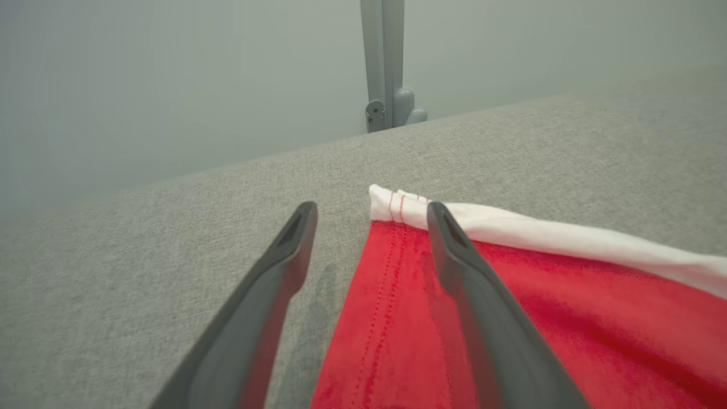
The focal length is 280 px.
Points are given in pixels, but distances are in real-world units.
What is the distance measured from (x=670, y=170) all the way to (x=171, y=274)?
25.5 centimetres

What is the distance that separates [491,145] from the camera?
17.3 cm

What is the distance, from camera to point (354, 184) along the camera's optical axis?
15.8 centimetres

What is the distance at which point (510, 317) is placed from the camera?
63mm

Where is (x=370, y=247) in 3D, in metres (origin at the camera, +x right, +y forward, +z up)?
(0.004, 0.127, -0.023)

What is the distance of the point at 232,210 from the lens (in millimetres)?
151

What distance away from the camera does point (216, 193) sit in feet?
0.540

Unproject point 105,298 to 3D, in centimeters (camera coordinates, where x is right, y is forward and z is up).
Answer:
(-11.5, 12.0, -4.5)

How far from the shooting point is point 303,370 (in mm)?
96

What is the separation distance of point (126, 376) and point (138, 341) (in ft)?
0.041

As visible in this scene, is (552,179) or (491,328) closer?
(491,328)

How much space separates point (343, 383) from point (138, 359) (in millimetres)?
80

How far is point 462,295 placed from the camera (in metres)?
0.076

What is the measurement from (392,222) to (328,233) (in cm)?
3.1

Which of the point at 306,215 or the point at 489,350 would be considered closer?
the point at 489,350

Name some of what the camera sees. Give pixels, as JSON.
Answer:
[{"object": "grey metal post", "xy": [383, 62]}, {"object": "shorts", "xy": [540, 318]}]

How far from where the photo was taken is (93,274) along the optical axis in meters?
0.129

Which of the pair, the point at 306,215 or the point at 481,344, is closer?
the point at 481,344
